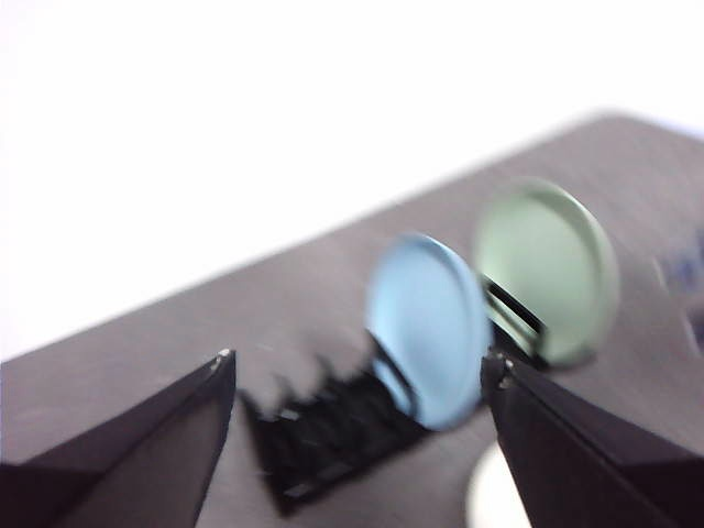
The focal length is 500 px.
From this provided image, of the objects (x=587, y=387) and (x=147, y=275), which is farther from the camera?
(x=147, y=275)

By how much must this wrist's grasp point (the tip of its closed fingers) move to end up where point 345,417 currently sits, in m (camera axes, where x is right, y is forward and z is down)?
(-0.016, 0.432, 0.146)

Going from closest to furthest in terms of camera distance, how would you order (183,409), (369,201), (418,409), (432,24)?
(183,409)
(418,409)
(432,24)
(369,201)

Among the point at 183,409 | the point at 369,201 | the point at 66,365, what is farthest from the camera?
the point at 369,201

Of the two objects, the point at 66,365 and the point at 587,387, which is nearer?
the point at 587,387

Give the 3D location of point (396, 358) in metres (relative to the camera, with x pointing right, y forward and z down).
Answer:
(0.042, 0.579, 0.108)

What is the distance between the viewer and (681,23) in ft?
3.480

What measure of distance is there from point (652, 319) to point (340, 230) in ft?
1.667

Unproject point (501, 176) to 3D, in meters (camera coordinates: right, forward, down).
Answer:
(0.266, 0.945, -0.167)

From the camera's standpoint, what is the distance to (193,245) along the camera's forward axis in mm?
839

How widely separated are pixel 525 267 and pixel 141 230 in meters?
0.576

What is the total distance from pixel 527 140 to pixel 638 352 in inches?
22.81

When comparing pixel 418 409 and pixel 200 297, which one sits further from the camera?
pixel 200 297

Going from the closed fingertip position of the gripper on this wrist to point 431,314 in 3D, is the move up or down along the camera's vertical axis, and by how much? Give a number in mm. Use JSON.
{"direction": "down", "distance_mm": 27}

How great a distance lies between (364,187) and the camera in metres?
0.927

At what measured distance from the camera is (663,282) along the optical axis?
2.185 ft

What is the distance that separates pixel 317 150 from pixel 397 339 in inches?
15.91

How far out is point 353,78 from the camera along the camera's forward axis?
2.665ft

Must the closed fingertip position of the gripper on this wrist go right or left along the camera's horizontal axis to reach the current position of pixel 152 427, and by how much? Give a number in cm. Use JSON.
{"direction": "left", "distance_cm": 3.7}

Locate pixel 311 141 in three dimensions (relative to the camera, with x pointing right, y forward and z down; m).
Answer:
(-0.081, 0.837, -0.207)

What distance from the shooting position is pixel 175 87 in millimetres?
708

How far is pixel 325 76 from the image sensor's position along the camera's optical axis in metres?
0.792

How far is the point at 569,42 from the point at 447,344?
746mm

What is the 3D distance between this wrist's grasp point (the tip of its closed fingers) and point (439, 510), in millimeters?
421

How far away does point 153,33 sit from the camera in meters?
0.666

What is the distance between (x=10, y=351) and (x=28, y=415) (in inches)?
6.11

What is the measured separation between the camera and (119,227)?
770 millimetres
